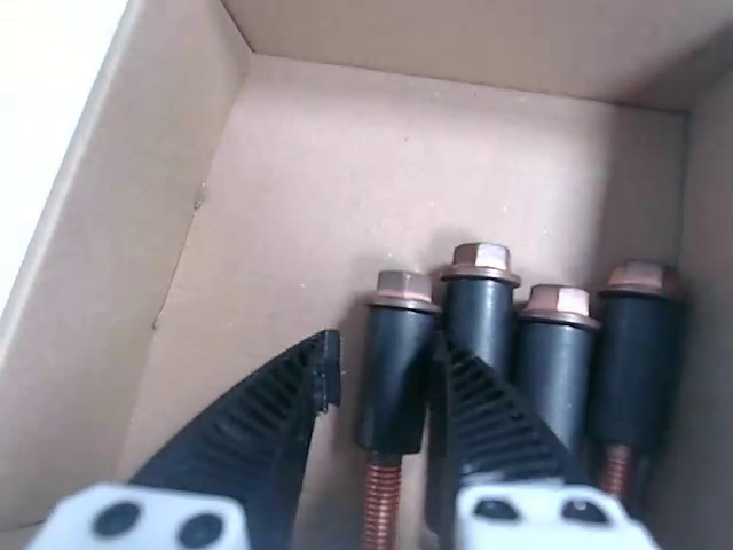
Query: Camera-to-bolts at column 481, row 261 range (centimeters)?
Result: 14.6
Query: Camera-to-spot at column 448, row 350 range (centimeters)?
Result: 12.9
Query: Camera-to-spot at column 517, row 139 range (centimeters)?
Result: 16.9
Query: Camera-to-spot at column 252, row 24 range (centimeters)?
Result: 18.2
Query: Camera-to-spot at column 222, row 158 range (centimeters)?
Result: 18.0
Query: Camera-to-spot at column 67, row 186 range (centimeters)?
Result: 13.1
